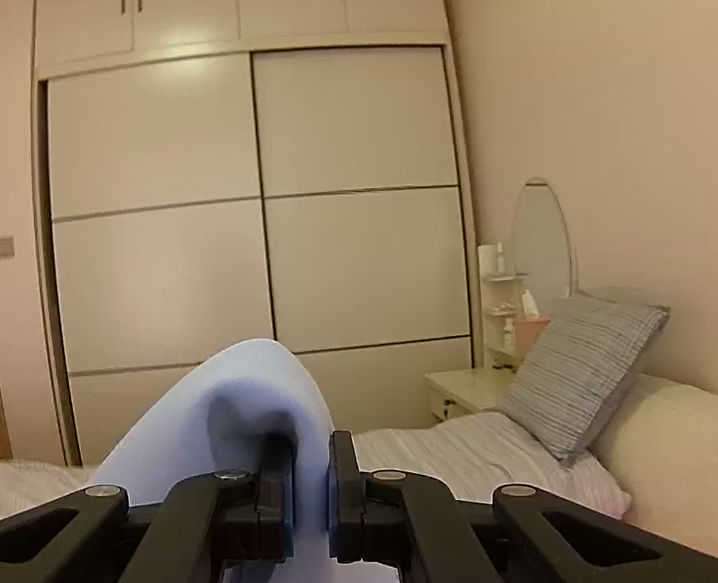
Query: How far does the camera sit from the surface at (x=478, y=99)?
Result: approximately 2.10 m
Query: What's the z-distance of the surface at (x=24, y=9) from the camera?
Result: approximately 2.05 m
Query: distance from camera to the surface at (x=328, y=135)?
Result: approximately 2.21 m
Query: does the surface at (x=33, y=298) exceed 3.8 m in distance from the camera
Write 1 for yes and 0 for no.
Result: 0
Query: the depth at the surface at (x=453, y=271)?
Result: approximately 2.27 m
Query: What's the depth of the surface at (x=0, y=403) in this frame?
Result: approximately 2.02 m
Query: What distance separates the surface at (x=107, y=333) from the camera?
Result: approximately 2.04 m
